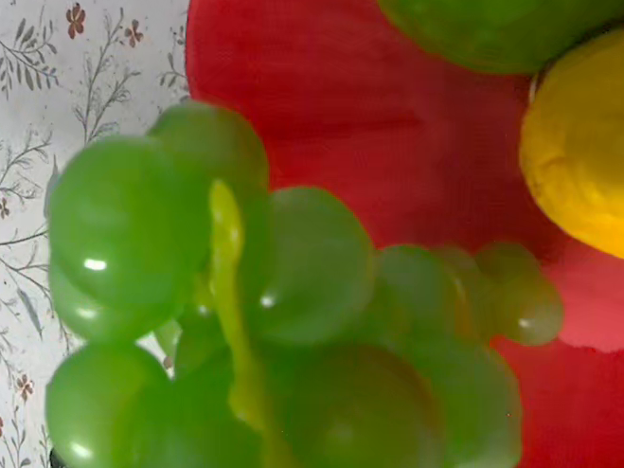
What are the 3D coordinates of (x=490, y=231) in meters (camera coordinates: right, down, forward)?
(0.054, -0.002, 0.224)

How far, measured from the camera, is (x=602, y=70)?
16.3 centimetres

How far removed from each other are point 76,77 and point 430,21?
0.22 metres

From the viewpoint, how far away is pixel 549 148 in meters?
0.17

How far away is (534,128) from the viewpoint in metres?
0.18

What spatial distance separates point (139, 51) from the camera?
292 millimetres

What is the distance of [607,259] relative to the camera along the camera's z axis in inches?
8.23

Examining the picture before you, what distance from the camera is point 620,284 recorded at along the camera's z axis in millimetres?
209

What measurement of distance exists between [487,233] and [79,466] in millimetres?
163

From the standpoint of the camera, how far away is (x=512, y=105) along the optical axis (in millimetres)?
215

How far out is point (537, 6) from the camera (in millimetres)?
151

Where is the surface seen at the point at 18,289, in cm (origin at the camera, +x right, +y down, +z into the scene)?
(-18.0, 3.2, 36.5)

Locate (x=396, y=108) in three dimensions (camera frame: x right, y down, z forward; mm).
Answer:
(26, -42, 230)

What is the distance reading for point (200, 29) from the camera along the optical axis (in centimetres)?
21.1
